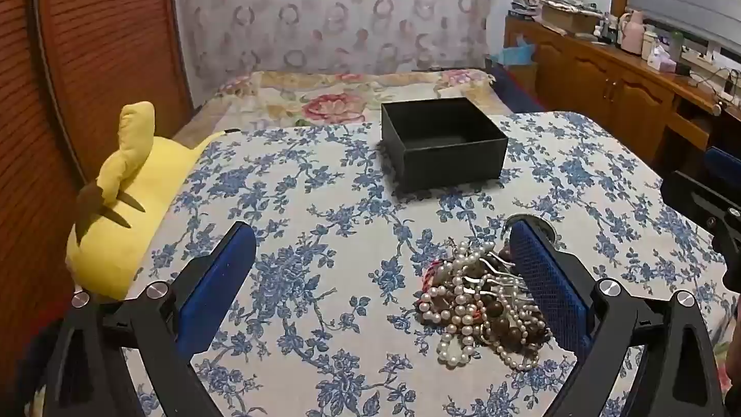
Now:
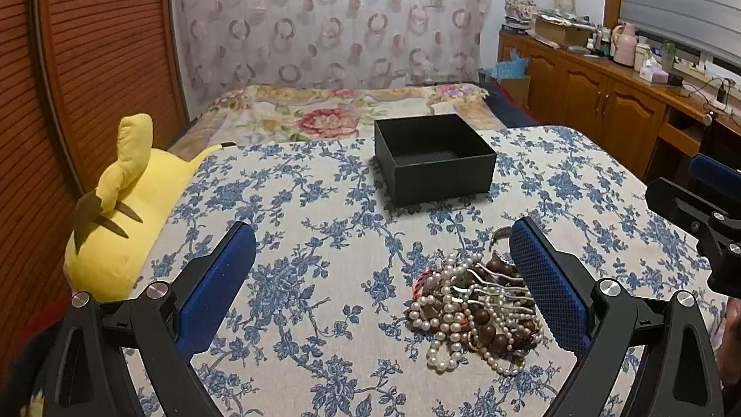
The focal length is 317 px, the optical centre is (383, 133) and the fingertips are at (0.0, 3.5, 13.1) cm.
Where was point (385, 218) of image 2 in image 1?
[393, 204]
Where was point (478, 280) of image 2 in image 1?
[491, 270]
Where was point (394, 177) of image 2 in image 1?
[403, 161]
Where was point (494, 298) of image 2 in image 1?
[507, 289]
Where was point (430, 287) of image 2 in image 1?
[441, 277]
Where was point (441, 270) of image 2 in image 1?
[452, 259]
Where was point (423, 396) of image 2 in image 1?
[433, 393]
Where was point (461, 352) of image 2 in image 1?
[473, 346]
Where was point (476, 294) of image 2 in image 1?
[489, 284]
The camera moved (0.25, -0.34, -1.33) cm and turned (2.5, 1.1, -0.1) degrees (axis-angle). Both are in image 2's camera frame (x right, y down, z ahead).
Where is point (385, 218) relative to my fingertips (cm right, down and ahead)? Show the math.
In image 1: (393, 204)
Lens distortion: small
With the camera's turn undone = (393, 204) rotated by (-2.5, -1.1, 0.1) degrees = (387, 219)
Parallax in x = 387 - 385 = 2 px, too small to triangulate
Estimated depth: about 34.7 cm
Right of the camera: about 0.2 cm
Down from the camera: about 9.5 cm
Offset = (right, down, depth) - fingertips = (0.2, 9.5, 34.7) - (0.0, 3.5, 13.1) = (0.2, 6.0, 21.6) cm
Is that point where the fingertips would close? no
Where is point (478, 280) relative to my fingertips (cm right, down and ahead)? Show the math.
In image 1: (491, 270)
Lens distortion: too large to triangulate
Estimated depth: about 24.2 cm
Right of the camera: about 8.2 cm
Down from the camera: about 12.6 cm
Offset = (right, down, depth) - fingertips = (8.2, 12.6, 24.2) - (0.0, 3.5, 13.1) = (8.2, 9.1, 11.1) cm
Is that point where the fingertips would close? no
